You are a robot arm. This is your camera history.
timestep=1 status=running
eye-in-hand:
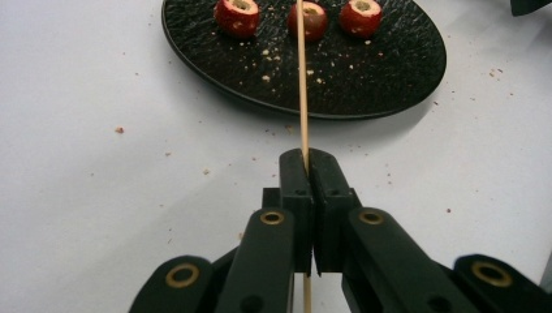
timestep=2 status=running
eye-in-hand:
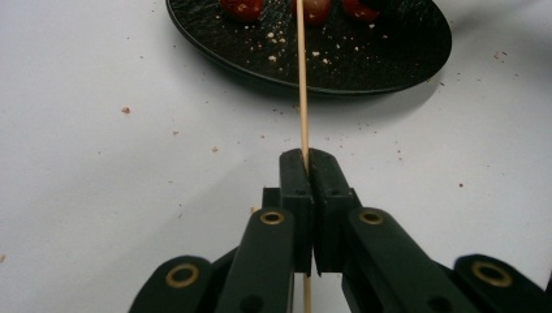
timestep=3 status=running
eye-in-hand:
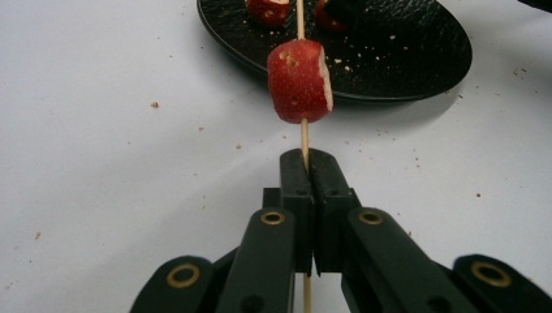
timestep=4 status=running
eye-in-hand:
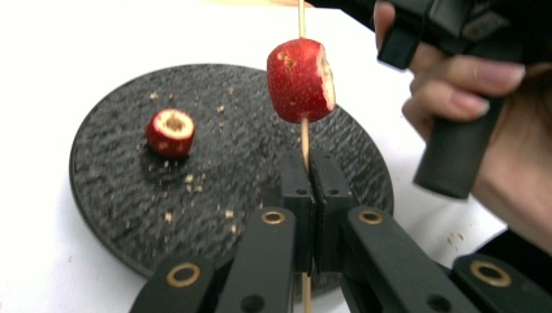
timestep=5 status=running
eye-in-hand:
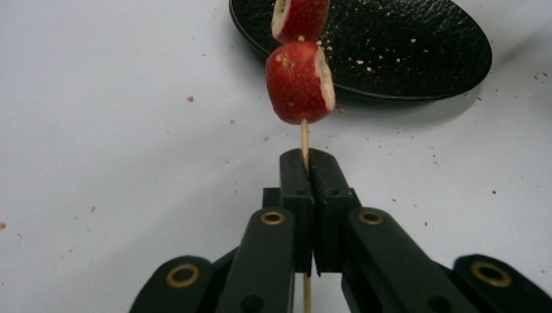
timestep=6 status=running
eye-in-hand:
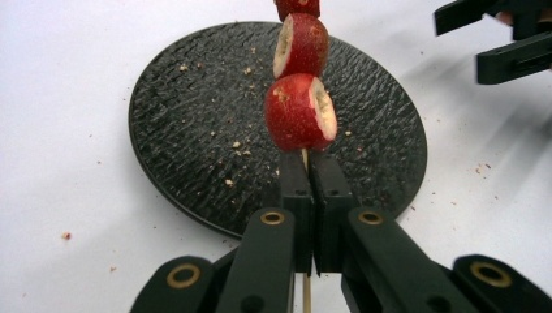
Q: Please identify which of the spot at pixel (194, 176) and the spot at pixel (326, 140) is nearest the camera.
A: the spot at pixel (326, 140)
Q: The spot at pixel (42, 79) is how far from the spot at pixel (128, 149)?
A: about 9.5 centimeters
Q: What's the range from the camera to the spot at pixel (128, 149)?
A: about 18.7 centimeters
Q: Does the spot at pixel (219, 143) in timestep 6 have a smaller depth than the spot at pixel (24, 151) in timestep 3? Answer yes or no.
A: no
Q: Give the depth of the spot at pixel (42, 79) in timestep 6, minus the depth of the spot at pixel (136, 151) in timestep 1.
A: 5.6 centimeters
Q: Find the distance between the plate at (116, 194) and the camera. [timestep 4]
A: about 14.8 centimeters
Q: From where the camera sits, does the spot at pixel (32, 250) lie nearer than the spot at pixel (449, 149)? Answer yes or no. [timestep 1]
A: yes
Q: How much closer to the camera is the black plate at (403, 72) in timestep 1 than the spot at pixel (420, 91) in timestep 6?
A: 7.8 centimeters
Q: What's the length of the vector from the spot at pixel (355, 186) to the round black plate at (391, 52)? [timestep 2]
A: about 11.3 centimeters
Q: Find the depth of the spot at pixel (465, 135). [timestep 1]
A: about 19.2 centimeters
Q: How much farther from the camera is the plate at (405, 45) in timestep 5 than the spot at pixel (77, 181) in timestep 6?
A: 6.1 centimeters
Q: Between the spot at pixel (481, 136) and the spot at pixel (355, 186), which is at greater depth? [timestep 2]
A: the spot at pixel (481, 136)
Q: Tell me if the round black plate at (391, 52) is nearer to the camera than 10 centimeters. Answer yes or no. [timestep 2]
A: no
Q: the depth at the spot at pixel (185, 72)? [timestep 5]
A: about 19.4 centimeters
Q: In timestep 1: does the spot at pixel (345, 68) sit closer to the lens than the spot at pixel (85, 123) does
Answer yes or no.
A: no
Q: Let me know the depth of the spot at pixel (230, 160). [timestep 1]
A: about 15.6 centimeters
